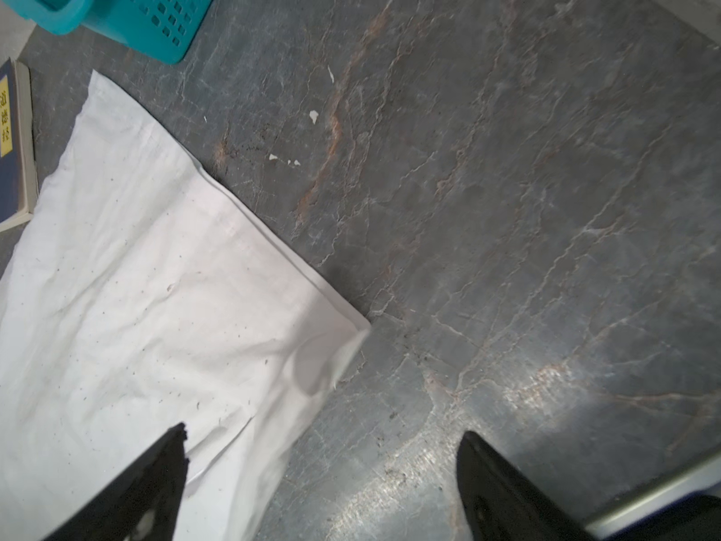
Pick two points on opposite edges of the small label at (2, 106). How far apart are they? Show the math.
True span ≈ 9.2 cm
Edges: (1, 79), (6, 154)
Span in pixels = √((6 − 1)² + (154 − 79)²) = 75 px
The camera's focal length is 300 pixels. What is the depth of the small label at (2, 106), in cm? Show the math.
Depth = focal length × true span / span in pixels = 300 × 9.2 / 75 = 36.8 cm
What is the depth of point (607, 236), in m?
0.19
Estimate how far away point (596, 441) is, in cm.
18.6
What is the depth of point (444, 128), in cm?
22.0
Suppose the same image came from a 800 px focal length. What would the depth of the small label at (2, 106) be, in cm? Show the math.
Depth = focal length × true span / span in pixels = 800 × 9.2 / 75 = 98.1 cm
